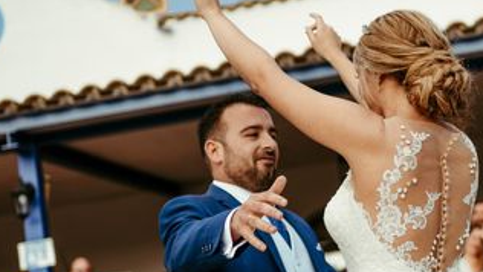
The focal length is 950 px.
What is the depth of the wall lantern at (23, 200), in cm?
897.7
